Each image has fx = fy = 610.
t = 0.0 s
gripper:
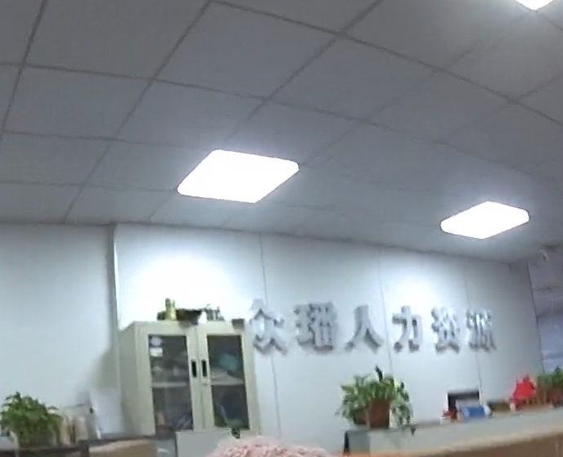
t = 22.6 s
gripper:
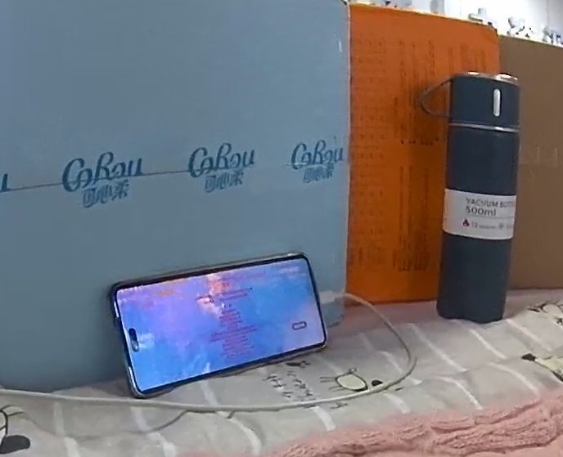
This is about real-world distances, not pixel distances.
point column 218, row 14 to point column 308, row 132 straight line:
12 cm
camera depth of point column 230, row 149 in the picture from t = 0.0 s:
354 cm
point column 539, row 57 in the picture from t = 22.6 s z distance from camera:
60 cm
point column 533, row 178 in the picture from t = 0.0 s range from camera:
423 cm
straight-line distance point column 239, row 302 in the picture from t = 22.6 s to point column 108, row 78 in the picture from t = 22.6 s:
18 cm
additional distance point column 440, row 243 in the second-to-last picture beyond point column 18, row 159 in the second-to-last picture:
233 cm
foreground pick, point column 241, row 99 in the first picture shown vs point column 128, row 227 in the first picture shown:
point column 241, row 99 in the first picture shown
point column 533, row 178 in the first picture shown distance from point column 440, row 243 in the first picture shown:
149 cm
